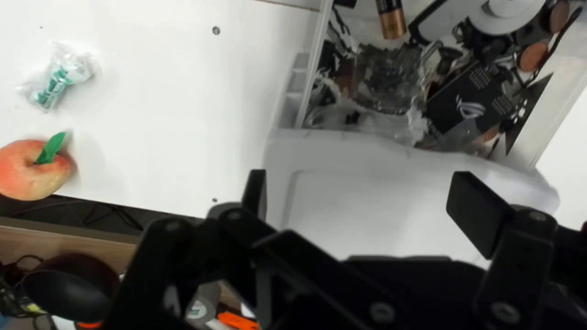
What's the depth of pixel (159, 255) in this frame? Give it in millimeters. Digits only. 93
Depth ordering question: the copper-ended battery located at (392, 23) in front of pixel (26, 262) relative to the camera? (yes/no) Yes
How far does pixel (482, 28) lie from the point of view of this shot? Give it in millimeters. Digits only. 196
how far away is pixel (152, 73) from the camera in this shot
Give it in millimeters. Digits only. 358
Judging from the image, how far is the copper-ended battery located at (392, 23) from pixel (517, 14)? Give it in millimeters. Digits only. 69
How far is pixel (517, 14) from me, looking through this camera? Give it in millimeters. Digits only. 191
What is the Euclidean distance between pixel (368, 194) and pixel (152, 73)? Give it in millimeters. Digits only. 274
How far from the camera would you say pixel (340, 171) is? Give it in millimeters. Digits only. 198
